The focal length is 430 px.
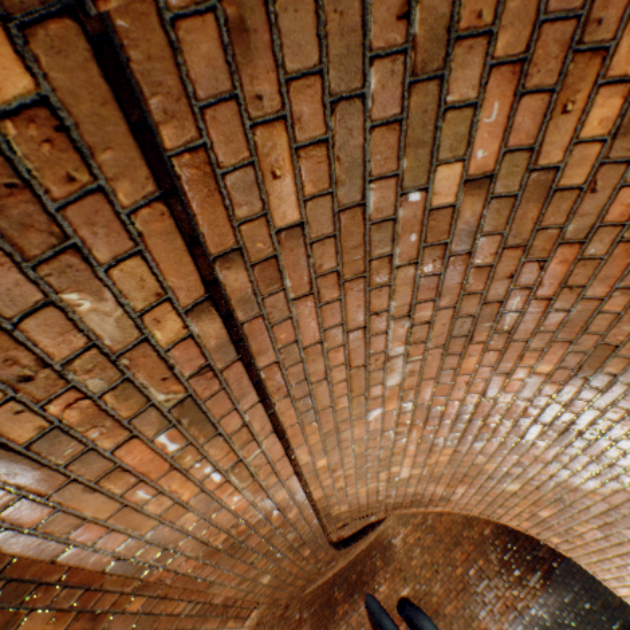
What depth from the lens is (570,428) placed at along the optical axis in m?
2.62

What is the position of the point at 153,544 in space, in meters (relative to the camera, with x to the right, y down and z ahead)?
(-0.65, 0.92, 1.73)

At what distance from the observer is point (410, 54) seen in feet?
2.97

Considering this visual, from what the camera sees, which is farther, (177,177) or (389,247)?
(389,247)

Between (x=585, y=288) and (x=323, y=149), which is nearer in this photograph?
(x=323, y=149)

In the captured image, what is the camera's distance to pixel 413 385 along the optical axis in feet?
7.42

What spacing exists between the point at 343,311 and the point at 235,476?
88 cm

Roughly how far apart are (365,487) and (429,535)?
545cm

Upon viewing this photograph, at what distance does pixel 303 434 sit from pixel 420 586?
738 cm

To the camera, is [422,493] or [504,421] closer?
[504,421]

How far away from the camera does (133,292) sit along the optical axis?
906mm

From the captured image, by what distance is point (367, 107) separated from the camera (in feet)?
3.20

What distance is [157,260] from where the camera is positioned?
0.90m

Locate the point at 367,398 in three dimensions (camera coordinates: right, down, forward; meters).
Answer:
(0.28, 0.44, 2.27)

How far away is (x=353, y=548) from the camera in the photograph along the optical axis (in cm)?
604

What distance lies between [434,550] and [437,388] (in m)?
7.30

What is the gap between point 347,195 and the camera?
3.81 feet

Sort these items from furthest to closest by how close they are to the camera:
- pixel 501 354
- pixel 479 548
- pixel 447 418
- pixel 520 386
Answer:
1. pixel 479 548
2. pixel 447 418
3. pixel 520 386
4. pixel 501 354

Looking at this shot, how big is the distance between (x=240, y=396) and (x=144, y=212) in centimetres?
81

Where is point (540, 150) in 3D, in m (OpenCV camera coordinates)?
(0.61, -0.44, 1.16)

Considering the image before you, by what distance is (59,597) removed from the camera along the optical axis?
164cm

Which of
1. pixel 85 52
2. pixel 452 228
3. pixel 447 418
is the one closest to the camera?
pixel 85 52

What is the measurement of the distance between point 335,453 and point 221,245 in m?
2.03
